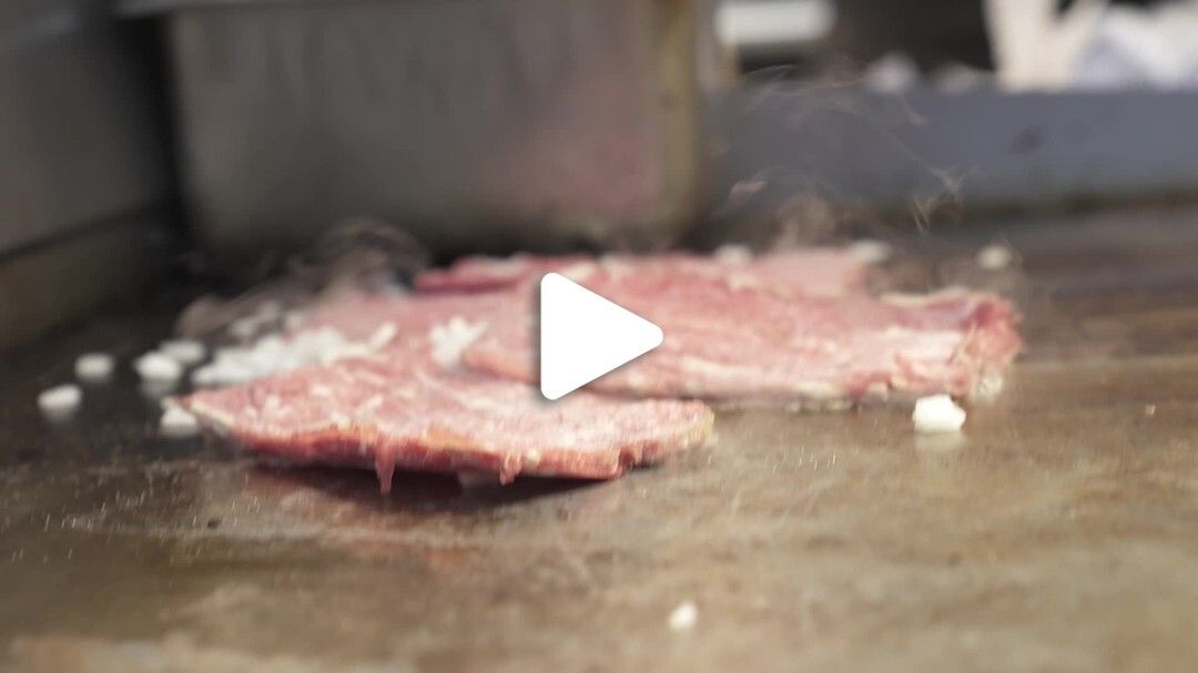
What distance is the thin sliced beef located at x=780, y=343 from the camera at?
A) 23 in
B) 35 in
C) 51 in
Answer: A)
What would a ruler say the thin sliced beef located at x=780, y=343 is, lengthwise?
A) 14 in
B) 7 in
Answer: B)
